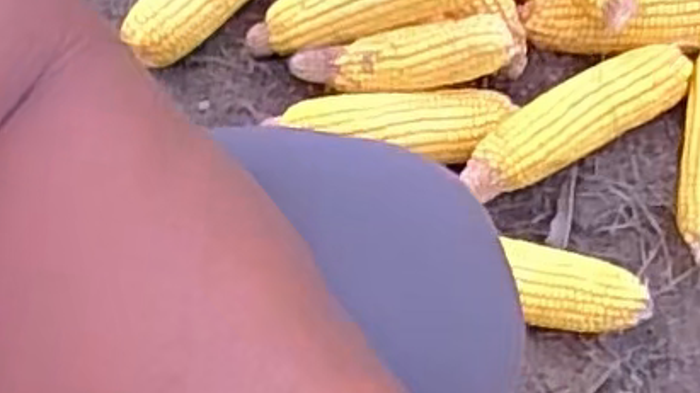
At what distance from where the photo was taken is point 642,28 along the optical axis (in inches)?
30.88

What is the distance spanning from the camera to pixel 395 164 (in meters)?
0.309

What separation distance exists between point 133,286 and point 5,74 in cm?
5.6

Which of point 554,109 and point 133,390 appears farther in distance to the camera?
point 554,109

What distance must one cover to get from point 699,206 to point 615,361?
13.0cm

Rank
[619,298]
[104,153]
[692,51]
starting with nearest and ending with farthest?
[104,153] < [619,298] < [692,51]

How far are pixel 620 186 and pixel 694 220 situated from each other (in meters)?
0.062

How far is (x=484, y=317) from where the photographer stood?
0.320 meters

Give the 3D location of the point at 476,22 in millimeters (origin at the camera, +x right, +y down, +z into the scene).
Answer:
(96, -132, 754)

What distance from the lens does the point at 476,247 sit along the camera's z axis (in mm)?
316

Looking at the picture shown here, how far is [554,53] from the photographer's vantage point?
0.812 meters

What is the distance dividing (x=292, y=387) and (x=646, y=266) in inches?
22.58

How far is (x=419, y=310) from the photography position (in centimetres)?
32.1

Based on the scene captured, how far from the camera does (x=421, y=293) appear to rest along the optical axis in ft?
1.050

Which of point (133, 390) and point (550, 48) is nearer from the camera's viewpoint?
point (133, 390)

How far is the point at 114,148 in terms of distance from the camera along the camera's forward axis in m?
0.230

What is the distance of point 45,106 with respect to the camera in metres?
0.229

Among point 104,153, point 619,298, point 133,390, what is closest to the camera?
point 133,390

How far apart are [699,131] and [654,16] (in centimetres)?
10.2

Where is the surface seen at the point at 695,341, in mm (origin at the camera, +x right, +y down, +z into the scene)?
(250, 105, 712)

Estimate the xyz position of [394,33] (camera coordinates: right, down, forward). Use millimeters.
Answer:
(35, -127, 774)

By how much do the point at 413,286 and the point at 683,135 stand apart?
0.503 meters

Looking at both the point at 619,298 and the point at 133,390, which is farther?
the point at 619,298
